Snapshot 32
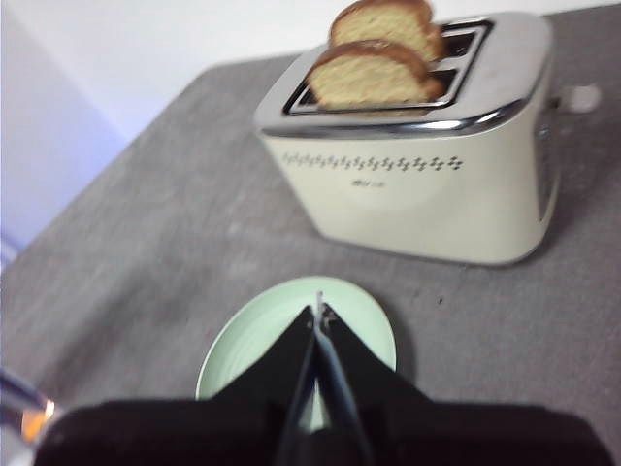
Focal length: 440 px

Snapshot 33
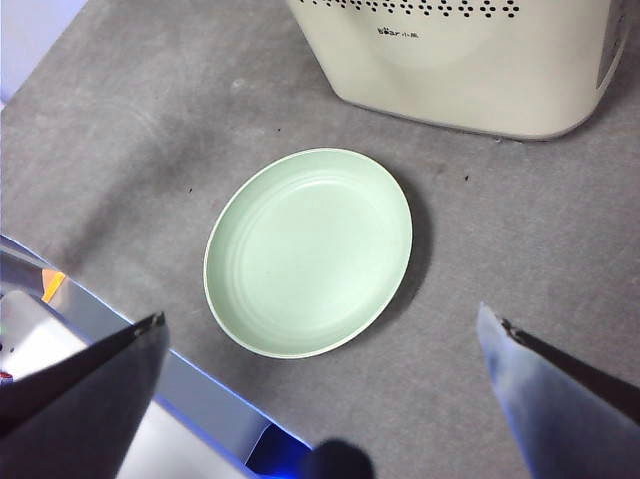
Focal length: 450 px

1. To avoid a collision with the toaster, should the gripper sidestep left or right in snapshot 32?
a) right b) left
b)
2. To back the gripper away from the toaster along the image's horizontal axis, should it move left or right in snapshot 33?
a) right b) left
b)
